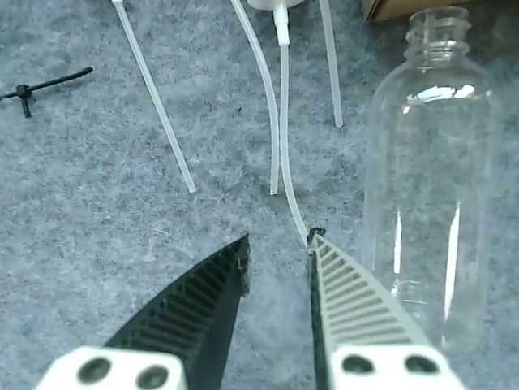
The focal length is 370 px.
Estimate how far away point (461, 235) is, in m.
0.15
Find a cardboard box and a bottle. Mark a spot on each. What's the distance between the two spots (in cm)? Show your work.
Cardboard box: at (390, 11), depth ≈ 13.0 cm
Bottle: at (433, 119), depth ≈ 14.3 cm
Gap in the image plane ≈ 4.2 cm
Depth gap = 14.3 - 13.0 = 1.3 cm
Distance = √(gap in the image plane² + depth gap²) = √(4.2² + 1.3²) = 4.4 cm
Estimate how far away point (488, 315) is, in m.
0.15
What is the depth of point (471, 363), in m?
0.16
